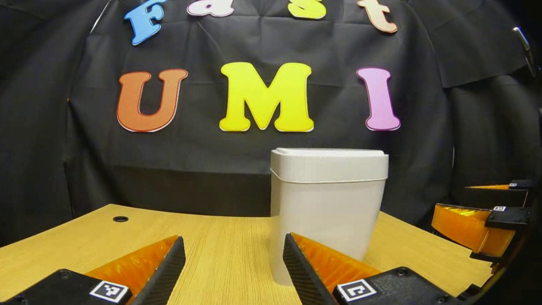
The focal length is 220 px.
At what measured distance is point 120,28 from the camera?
655mm

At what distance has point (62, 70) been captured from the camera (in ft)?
1.663

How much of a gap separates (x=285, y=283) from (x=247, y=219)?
387mm

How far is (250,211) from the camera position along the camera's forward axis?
71.9 centimetres

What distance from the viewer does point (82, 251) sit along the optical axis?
28.8cm

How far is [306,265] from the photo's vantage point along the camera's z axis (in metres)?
0.106

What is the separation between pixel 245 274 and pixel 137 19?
1.155 m

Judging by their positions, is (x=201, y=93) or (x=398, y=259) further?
(x=201, y=93)

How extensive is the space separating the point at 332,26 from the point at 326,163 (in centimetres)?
79.6

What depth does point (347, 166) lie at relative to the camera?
11.97 inches

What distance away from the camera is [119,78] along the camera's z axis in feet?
2.168

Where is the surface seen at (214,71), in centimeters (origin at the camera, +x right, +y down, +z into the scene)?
(-19.7, -33.8, 71.9)

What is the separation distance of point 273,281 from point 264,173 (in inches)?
17.15

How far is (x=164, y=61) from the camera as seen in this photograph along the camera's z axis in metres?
0.699

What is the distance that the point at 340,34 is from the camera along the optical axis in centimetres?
75.4

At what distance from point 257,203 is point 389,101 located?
0.672 meters

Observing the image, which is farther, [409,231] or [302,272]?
[409,231]

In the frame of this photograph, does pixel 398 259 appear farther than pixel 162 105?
No

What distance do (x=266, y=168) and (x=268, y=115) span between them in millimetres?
202

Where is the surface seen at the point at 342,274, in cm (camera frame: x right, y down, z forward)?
(4.1, 7.3, 9.4)

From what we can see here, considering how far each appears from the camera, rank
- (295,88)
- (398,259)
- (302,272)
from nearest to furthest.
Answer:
(302,272)
(398,259)
(295,88)

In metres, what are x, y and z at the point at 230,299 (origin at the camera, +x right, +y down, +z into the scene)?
(-0.054, 0.275, 0.274)

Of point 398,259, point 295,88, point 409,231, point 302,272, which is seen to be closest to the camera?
point 302,272
